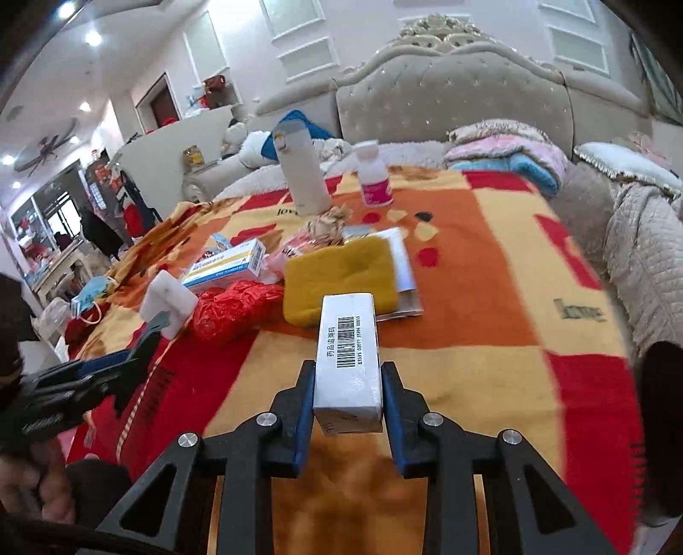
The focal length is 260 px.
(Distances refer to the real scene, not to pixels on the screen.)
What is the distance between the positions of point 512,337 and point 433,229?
184 millimetres

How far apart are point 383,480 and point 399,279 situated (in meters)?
0.167

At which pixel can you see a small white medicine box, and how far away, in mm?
(348, 358), 114 mm

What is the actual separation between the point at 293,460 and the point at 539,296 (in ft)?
0.774

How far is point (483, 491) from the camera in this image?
9.3 centimetres

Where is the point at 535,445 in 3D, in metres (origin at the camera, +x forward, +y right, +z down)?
(0.108, 0.114, 0.085)

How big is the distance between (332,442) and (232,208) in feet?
2.164

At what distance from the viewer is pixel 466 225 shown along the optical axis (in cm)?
30.0

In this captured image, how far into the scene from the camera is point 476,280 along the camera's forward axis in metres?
0.226

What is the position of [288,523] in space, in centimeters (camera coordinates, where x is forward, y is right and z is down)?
(11.8, -3.4, 13.7)

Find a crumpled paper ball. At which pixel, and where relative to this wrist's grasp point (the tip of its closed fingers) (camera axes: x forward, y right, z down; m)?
[328,223], offset (0.192, -0.019, -0.137)

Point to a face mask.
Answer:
[91,290]

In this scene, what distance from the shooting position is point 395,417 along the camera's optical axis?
0.271 feet

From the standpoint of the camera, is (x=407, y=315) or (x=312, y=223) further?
(x=312, y=223)

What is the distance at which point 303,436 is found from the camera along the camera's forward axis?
0.251 feet

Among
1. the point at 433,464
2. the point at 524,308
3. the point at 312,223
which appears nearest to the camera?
the point at 433,464

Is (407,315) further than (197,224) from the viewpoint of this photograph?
No

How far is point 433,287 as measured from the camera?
0.776 ft

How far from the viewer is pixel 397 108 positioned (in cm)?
118.9

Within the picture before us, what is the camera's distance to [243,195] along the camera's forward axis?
130.2cm
